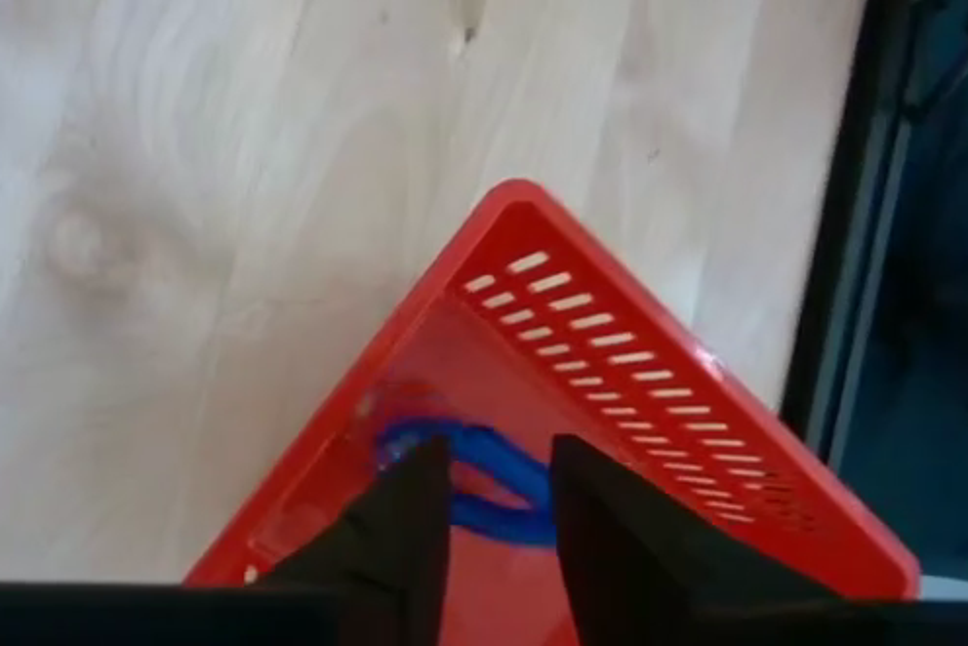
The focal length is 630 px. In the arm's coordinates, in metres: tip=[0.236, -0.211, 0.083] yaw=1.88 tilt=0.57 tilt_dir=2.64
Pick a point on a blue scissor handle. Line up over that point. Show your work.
Blue scissor handle: pixel (512, 524)
Where the gripper would land: (361, 428)
Error right in the picture ≈ 0.041 m
Error up in the picture ≈ -0.028 m
Picture right, in the arm's axes = (cos(yaw), sin(yaw)) = (cos(1.88), sin(1.88)) = (-0.304, 0.953)
Picture up, in the arm's axes = (-sin(yaw), cos(yaw)) = (-0.953, -0.304)
Move = error right * picture right + error up * picture up = 0.041 * (-0.304, 0.953) + (-0.028) * (-0.953, -0.304) = (0.014, 0.048) m
Goal = tip + move = (0.236, -0.211) + (0.014, 0.048) = (0.250, -0.163) m
Distance to move = sqrt(0.014^2 + 0.048^2) = 0.050 m
Lined up already (within 0.02 m)? 0.050 >= 0.02, so no
